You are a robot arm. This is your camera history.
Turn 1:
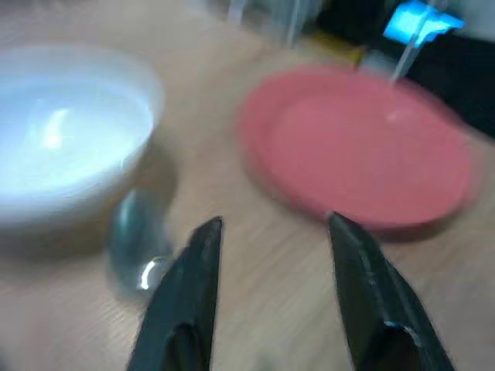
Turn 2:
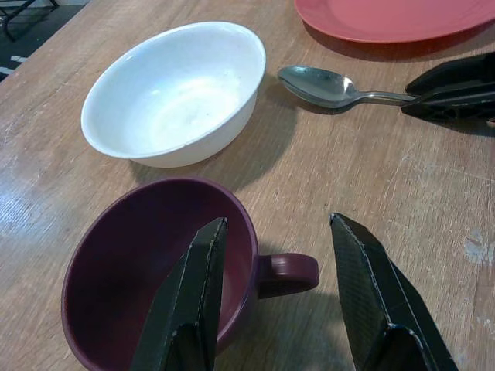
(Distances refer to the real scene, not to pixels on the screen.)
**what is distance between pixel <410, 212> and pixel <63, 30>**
0.547 meters

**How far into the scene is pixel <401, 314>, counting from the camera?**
0.065 meters

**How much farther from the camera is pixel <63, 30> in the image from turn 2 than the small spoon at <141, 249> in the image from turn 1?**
0.289 meters

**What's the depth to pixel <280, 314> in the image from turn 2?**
0.173 meters

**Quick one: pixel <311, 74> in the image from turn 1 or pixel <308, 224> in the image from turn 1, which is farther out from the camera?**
pixel <311, 74> in the image from turn 1

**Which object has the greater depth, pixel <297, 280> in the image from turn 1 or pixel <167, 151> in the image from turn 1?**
pixel <167, 151> in the image from turn 1

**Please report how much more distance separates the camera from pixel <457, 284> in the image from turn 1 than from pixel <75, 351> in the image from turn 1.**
0.045 meters

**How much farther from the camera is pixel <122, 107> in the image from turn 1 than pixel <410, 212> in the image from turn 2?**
0.070 meters

